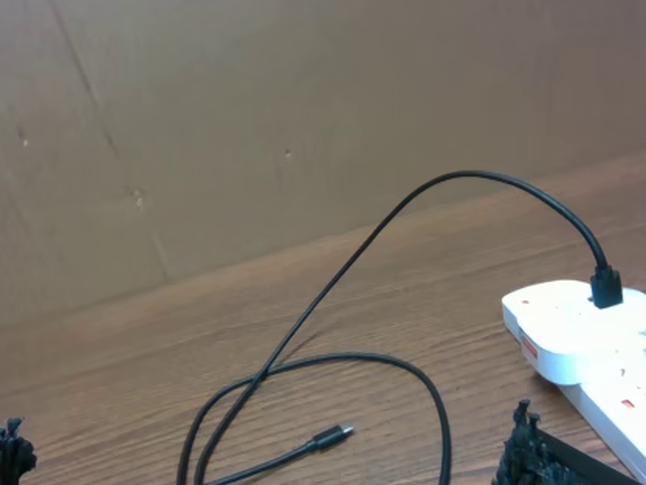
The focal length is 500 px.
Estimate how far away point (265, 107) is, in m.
0.577
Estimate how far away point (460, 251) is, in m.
0.499
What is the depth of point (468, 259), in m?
0.483
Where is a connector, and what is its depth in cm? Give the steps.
Pixel: (604, 281)
Edge pixels: (604, 267), (608, 306)
Size in the image = sqrt((608 - 604)**2 + (306 - 267)**2) = 39 px
Real size ~ 2.3 cm
Depth = focal length * real size / size in the image = 500 * 2.3 / 39 = 29.5 cm
